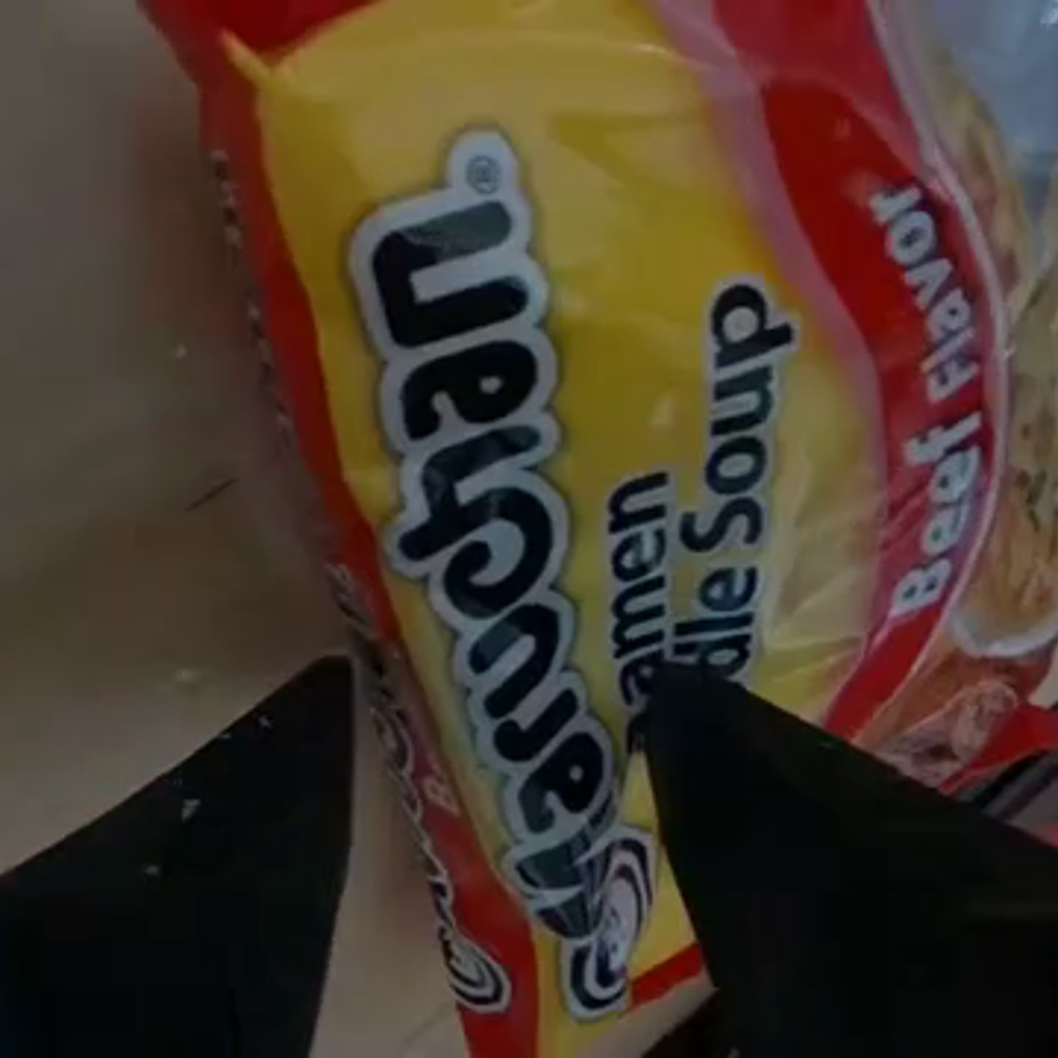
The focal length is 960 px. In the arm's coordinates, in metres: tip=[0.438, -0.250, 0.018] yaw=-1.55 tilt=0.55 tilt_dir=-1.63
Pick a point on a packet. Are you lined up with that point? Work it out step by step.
Packet: pixel (706, 260)
Spot straight below the gripper: (511, 703)
Offset right in the picture ~ 0.005 m
Offset up in the picture ~ 0.051 m
Picture right, in the arm's axes = (cos(yaw), sin(yaw)) = (cos(-1.55), sin(-1.55)) = (0.021, -1.000)
Picture up, in the arm's axes = (-sin(yaw), cos(yaw)) = (1.000, 0.021)
Move = offset right * picture right + offset up * picture up = 0.005 * (0.021, -1.000) + 0.051 * (1.000, 0.021) = (0.051, -0.004) m
Target = tip + move = (0.438, -0.250) + (0.051, -0.004) = (0.489, -0.254) m
Distance to move = sqrt(0.051**2 + (-0.004)**2) = 0.051 m
Lined up (within 0.02 m)? 0.051 >= 0.02, so no
